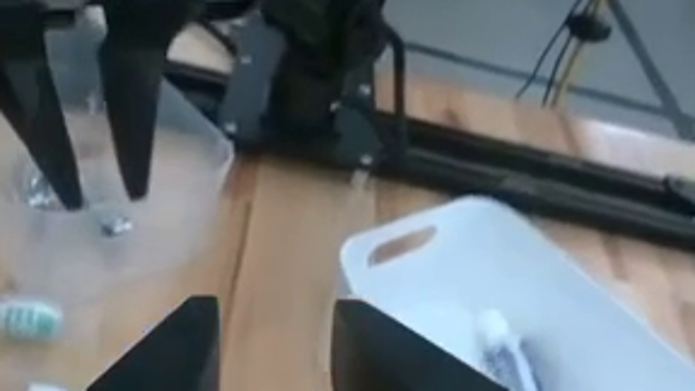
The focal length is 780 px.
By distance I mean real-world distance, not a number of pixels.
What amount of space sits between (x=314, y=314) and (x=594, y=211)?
0.276m

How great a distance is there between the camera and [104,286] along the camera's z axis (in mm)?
466

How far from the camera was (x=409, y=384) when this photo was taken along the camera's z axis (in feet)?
0.258

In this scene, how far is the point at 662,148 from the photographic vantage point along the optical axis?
2.616 ft

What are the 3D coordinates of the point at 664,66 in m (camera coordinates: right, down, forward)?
(1.229, -0.510, 3.331)

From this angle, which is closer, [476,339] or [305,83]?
[476,339]

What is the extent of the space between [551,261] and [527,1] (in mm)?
3013

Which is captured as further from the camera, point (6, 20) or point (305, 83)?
point (305, 83)

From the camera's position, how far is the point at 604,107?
2917mm

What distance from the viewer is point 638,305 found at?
611 mm

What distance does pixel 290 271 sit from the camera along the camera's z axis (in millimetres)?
525

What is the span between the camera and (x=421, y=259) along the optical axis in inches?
19.85

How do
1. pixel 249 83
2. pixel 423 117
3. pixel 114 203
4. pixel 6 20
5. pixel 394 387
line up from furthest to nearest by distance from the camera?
pixel 423 117
pixel 249 83
pixel 114 203
pixel 6 20
pixel 394 387

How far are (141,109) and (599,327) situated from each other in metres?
0.308

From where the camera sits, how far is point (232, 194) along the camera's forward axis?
22.50 inches

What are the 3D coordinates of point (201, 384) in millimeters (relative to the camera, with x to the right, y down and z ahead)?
(-15, 20, 79)

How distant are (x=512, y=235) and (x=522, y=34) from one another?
2.686 meters

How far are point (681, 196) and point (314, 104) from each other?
0.327 meters

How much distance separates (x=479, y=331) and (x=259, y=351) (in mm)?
145

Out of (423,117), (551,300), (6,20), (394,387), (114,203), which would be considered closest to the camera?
(394,387)

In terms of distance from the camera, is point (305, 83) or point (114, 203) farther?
point (305, 83)

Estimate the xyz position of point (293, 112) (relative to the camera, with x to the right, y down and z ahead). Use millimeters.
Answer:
(-44, -65, 612)

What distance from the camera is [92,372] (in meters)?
0.416
